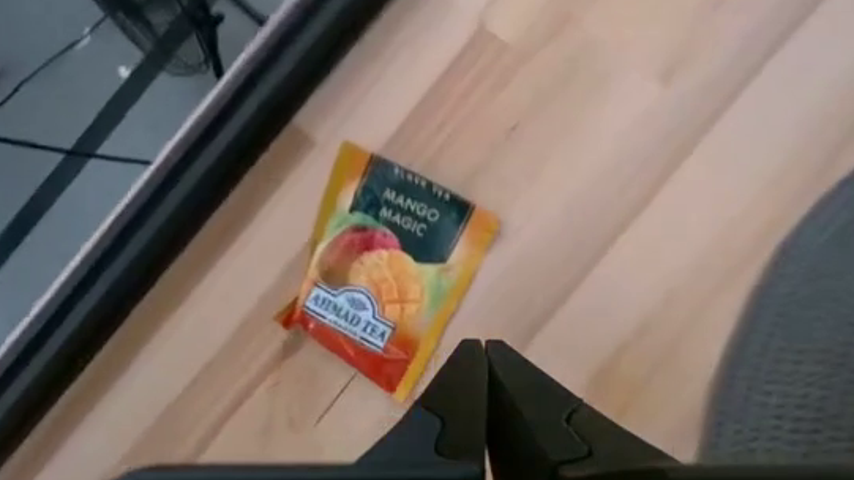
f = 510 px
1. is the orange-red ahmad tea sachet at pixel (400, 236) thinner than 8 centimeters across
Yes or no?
yes
